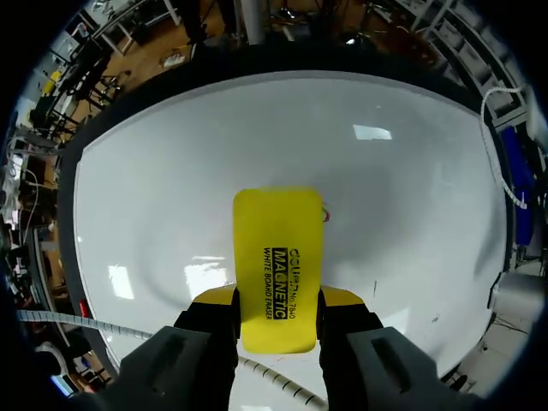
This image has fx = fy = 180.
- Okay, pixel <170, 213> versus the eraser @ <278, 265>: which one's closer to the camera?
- The eraser @ <278, 265>.
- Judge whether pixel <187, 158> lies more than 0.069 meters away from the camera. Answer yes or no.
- Yes.
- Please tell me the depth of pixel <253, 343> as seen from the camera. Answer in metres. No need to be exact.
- Roughly 0.09 meters.
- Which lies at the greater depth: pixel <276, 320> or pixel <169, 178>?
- Pixel <169, 178>.
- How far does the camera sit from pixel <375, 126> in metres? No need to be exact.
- Roughly 0.16 meters.
